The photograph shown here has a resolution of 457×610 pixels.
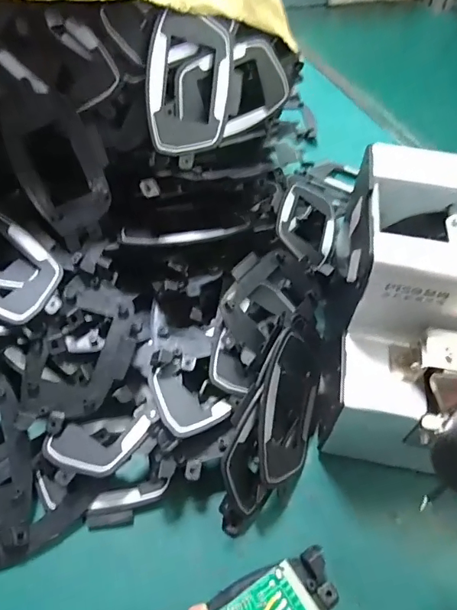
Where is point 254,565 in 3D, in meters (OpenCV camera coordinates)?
(0.016, 0.166, 0.289)

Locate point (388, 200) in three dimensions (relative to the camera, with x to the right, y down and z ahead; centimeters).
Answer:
(11.2, -7.3, 31.7)

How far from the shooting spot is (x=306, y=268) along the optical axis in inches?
14.85

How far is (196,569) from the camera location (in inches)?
11.35

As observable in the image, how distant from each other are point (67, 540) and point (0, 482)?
59 millimetres

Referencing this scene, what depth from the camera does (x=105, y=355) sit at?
0.32 m

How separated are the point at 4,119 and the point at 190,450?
0.27 metres

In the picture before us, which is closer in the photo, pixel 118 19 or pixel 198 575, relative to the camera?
pixel 198 575

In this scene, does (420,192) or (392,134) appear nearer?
(420,192)

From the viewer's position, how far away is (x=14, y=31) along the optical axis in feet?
1.02

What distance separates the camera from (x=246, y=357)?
31.2 centimetres

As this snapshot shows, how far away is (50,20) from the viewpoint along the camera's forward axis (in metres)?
0.28

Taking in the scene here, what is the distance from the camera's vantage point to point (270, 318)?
1.178 ft

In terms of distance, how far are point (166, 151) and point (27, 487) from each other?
0.812 feet

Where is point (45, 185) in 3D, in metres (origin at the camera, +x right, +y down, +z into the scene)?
(-0.137, -0.089, 0.342)

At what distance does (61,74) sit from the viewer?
330mm

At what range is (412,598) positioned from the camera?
28.1 centimetres

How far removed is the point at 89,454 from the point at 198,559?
0.318 ft

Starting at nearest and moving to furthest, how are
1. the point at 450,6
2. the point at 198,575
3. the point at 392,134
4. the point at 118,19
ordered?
the point at 198,575
the point at 118,19
the point at 392,134
the point at 450,6

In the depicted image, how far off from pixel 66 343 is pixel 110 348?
0.03m

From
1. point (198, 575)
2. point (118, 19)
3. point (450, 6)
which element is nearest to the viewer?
point (198, 575)

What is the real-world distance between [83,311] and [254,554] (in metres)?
0.20
